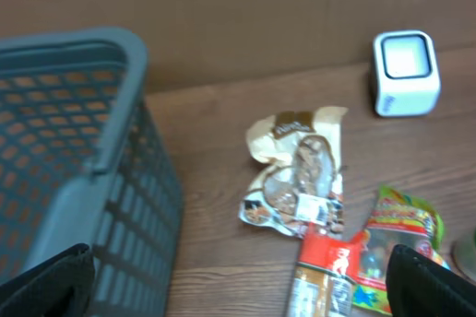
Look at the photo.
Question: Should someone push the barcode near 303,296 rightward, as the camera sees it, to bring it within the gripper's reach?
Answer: no

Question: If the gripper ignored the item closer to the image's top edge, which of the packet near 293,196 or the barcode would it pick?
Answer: the barcode

